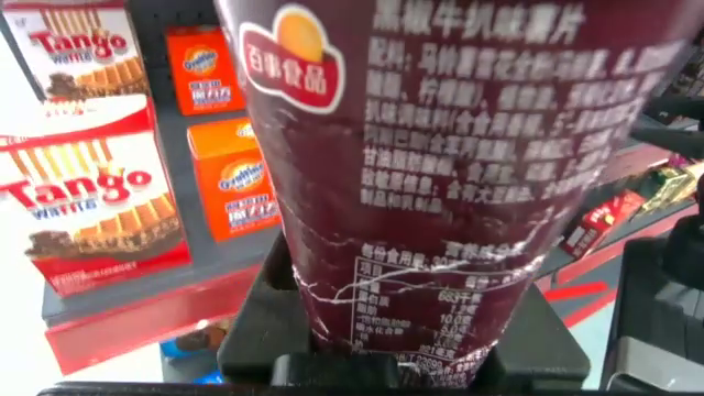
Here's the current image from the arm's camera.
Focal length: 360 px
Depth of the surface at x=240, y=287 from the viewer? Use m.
0.305 meters
